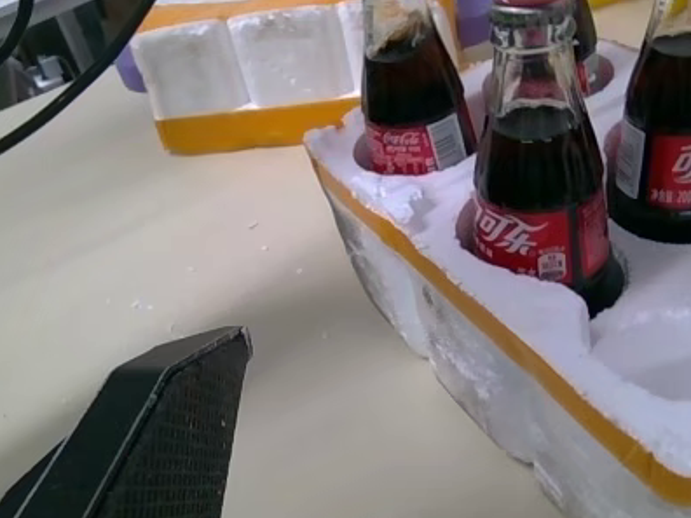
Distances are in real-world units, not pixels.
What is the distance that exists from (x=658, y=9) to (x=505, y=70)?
0.071 m

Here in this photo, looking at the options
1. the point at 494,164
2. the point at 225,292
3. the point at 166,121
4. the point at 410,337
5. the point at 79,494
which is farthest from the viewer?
the point at 166,121

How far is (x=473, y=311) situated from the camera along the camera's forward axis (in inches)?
9.58

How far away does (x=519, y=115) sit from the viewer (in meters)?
0.230

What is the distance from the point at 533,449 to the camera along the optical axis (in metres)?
0.254

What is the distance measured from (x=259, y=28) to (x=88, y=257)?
20.0 cm

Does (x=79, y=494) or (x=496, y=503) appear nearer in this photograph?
(x=79, y=494)

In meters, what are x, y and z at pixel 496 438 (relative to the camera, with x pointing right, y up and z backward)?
(0.065, -0.077, -0.286)

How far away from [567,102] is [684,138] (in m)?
0.058

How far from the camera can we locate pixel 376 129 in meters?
0.314

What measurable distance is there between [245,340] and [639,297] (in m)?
0.201

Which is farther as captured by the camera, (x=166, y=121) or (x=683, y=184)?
(x=166, y=121)

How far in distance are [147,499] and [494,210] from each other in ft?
0.658

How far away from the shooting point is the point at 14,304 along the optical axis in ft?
1.536

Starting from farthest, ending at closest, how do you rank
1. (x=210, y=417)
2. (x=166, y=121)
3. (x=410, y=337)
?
(x=166, y=121), (x=410, y=337), (x=210, y=417)

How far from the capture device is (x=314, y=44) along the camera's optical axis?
50.3 cm

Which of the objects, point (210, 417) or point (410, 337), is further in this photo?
point (410, 337)

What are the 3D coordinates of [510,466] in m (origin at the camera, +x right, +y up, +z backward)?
(0.071, -0.090, -0.288)

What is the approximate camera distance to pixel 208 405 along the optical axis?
0.084 metres

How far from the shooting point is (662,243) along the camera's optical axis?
276 millimetres

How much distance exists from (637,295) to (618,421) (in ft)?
0.290

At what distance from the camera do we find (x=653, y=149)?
0.262 metres

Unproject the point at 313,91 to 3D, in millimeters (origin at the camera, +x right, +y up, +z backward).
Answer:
(-23, 123, -523)
